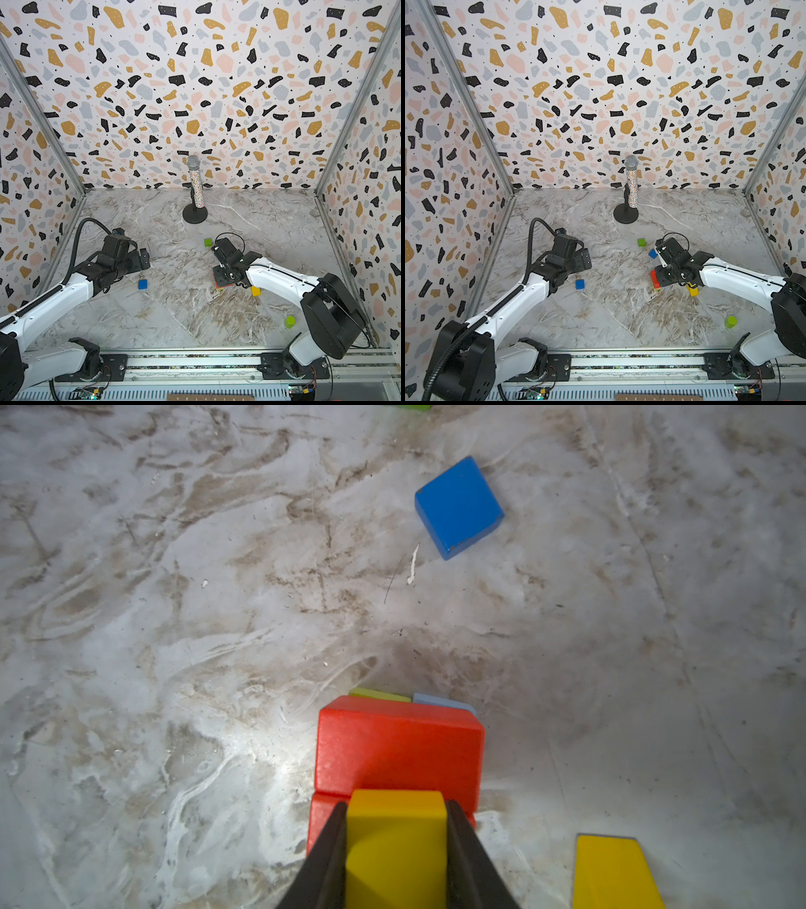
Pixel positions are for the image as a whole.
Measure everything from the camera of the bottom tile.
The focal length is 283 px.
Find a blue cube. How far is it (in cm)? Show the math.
Position in the image: (458, 507)
Edges: (425, 526), (489, 489)
Size in pixels = √((489 - 425)² + (526 - 489)²) = 74 px
Real size ≈ 3.2 cm
Distance from the camera = focal length · real size / size in pixels = 283 · 3.2 / 74 = 12.2 cm
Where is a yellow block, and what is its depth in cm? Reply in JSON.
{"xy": [611, 871], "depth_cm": 13.0}
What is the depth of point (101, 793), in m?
0.158
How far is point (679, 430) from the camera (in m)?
0.132
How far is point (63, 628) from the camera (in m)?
0.157
